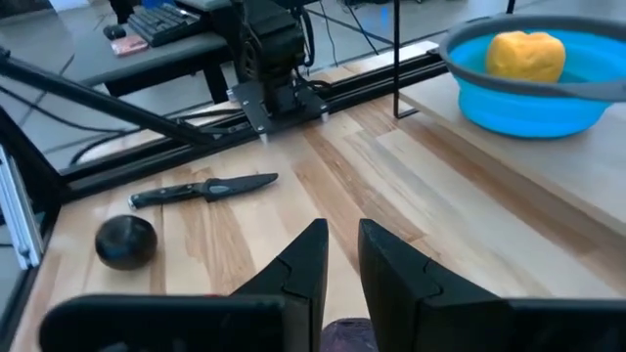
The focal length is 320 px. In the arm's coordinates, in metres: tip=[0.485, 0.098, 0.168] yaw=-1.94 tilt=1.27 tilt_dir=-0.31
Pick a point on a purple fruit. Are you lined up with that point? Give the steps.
Purple fruit: pixel (348, 335)
Where the gripper would land if lowered straight down: below the image
Offset right in the image ≈ -0.009 m
Offset up in the image ≈ 0.024 m
Image right, in the arm's axes = (cos(yaw), sin(yaw)) = (cos(-1.94), sin(-1.94)) = (-0.361, -0.933)
Image up, in the arm's axes = (-sin(yaw), cos(yaw)) = (0.933, -0.361)
Move = offset right × image right + offset up × image up = -0.009 × (-0.361, -0.933) + 0.024 × (0.933, -0.361) = (0.026, 0.000) m
Goal = tip + move = (0.485, 0.098) + (0.026, 0.000) = (0.511, 0.098) m
Length of the move = √(0.026² + 0.000²) = 0.026 m
Lined up (within 0.02 m)? 0.026 ≥ 0.02, so no
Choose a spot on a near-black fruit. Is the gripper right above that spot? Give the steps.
Near-black fruit: pixel (124, 241)
Where the gripper would land if lowered straight down: below the image
Offset right in the image ≈ -0.223 m
Offset up in the image ≈ 0.133 m
Image right, in the arm's axes = (cos(yaw), sin(yaw)) = (cos(-1.94), sin(-1.94)) = (-0.361, -0.933)
Image up, in the arm's axes = (-sin(yaw), cos(yaw)) = (0.933, -0.361)
Move = offset right × image right + offset up × image up = -0.223 × (-0.361, -0.933) + 0.133 × (0.933, -0.361) = (0.205, 0.160) m
Goal = tip + move = (0.485, 0.098) + (0.205, 0.160) = (0.690, 0.258) m
Length of the move = √(0.205² + 0.160²) = 0.260 m
Lined up (within 0.02 m)? 0.260 ≥ 0.02, so no
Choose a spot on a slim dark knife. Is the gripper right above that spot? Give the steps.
Slim dark knife: pixel (204, 189)
Where the gripper would land if lowered straight down: below the image
Offset right in the image ≈ -0.179 m
Offset up in the image ≈ 0.236 m
Image right, in the arm's axes = (cos(yaw), sin(yaw)) = (cos(-1.94), sin(-1.94)) = (-0.361, -0.933)
Image up, in the arm's axes = (-sin(yaw), cos(yaw)) = (0.933, -0.361)
Move = offset right × image right + offset up × image up = -0.179 × (-0.361, -0.933) + 0.236 × (0.933, -0.361) = (0.285, 0.082) m
Goal = tip + move = (0.485, 0.098) + (0.285, 0.082) = (0.770, 0.180) m
Length of the move = √(0.285² + 0.082²) = 0.297 m
Lined up (within 0.02 m)? 0.297 ≥ 0.02, so no
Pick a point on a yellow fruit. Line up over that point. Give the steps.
Yellow fruit: pixel (525, 54)
Where the gripper would land if lowered straight down: below the image
Offset right in the image ≈ 0.211 m
Offset up in the image ≈ 0.277 m
Image right, in the arm's axes = (cos(yaw), sin(yaw)) = (cos(-1.94), sin(-1.94)) = (-0.361, -0.933)
Image up, in the arm's axes = (-sin(yaw), cos(yaw)) = (0.933, -0.361)
Move = offset right × image right + offset up × image up = 0.211 × (-0.361, -0.933) + 0.277 × (0.933, -0.361) = (0.182, -0.297) m
Goal = tip + move = (0.485, 0.098) + (0.182, -0.297) = (0.667, -0.199) m
Length of the move = √(0.182² + (-0.297)²) = 0.348 m
Already lined up (within 0.02 m)? 0.348 ≥ 0.02, so no
